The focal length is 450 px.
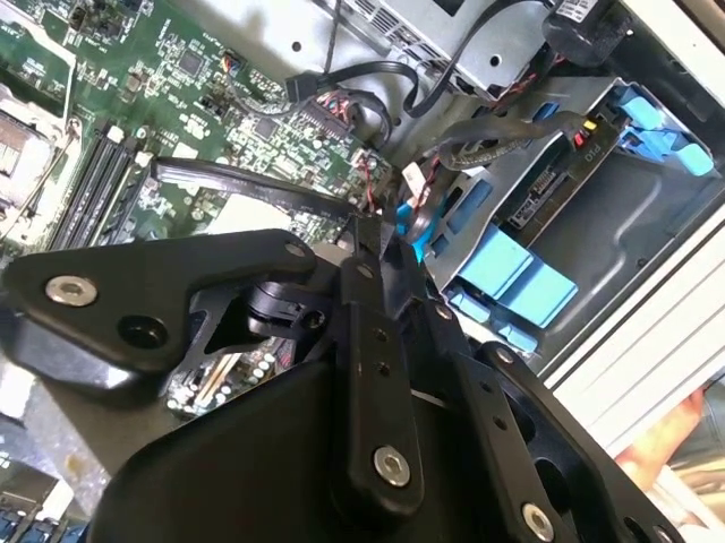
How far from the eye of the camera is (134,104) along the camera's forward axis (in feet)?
0.940

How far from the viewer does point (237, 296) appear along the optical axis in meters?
0.101

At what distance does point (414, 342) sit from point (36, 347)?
0.080 m

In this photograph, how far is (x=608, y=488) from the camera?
0.082 meters

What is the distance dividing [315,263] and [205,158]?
22.6 cm

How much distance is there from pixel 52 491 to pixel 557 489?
1.054 feet

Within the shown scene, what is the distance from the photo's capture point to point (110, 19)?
10.52 inches

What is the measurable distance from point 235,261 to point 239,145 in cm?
23.0

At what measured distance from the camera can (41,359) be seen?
0.063 metres

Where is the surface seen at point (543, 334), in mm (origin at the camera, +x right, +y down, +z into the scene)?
(94, 33, 231)

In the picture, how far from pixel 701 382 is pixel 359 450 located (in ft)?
1.682

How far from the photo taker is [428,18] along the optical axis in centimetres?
20.8

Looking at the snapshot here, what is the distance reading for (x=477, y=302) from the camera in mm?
203

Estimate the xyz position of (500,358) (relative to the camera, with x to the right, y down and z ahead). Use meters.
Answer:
(0.035, 0.022, 0.113)

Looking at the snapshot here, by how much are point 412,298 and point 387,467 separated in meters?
0.066

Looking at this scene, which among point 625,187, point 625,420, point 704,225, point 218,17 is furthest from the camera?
point 625,420

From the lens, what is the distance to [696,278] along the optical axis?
1.270ft

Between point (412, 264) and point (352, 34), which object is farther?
point (352, 34)

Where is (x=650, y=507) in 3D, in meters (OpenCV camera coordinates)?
(0.054, 0.044, 0.083)

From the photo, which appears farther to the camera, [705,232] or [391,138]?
[391,138]

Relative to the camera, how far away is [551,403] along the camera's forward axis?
0.338ft

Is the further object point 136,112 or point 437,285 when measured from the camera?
point 136,112

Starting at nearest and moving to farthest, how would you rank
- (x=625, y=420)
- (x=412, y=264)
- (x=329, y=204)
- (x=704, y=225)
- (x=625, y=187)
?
(x=412, y=264) < (x=329, y=204) < (x=704, y=225) < (x=625, y=187) < (x=625, y=420)
